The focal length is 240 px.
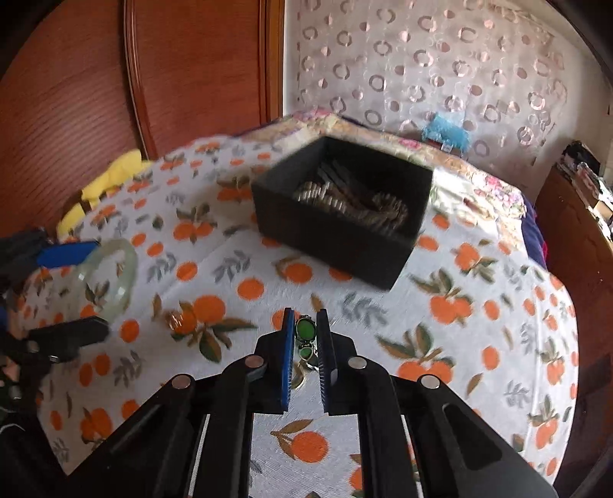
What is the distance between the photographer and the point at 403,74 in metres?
1.289

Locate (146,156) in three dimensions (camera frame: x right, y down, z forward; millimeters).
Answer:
(-608, -388, 692)

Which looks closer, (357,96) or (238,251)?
(238,251)

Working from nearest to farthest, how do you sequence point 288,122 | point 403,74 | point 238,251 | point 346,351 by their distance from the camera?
point 346,351 < point 238,251 < point 288,122 < point 403,74

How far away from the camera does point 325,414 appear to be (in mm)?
122

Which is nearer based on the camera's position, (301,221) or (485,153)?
(301,221)

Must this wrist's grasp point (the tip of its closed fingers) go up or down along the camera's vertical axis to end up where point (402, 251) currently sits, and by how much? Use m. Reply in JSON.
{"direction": "up", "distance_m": 0.041}

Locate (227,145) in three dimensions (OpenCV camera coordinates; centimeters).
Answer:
(-13.2, -19.0, 35.1)

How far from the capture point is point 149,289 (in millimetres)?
173

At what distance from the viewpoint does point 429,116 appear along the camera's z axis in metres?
1.445

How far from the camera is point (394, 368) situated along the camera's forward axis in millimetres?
140

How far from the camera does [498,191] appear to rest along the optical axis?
86.7 cm

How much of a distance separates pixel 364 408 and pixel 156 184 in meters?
0.356

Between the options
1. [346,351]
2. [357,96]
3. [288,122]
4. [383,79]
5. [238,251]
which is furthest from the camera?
[357,96]

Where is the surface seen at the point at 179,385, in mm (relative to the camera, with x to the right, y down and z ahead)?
(-42, 42, 61)

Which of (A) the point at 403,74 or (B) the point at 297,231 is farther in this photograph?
(A) the point at 403,74

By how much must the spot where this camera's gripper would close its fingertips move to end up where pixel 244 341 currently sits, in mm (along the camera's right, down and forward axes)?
(-43, 21, 22)

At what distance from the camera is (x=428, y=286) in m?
0.182

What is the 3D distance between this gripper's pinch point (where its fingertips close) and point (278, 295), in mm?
52

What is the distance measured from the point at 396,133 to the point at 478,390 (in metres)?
2.042

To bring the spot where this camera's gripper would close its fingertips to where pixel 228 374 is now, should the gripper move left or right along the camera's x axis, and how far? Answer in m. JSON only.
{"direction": "left", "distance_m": 0.027}

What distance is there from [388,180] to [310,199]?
0.091 metres

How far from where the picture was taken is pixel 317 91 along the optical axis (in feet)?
5.705

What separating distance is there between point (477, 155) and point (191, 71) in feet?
6.492

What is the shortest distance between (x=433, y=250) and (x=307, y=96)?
2.188 m

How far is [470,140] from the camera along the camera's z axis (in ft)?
4.454

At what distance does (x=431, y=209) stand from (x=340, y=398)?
0.249 metres
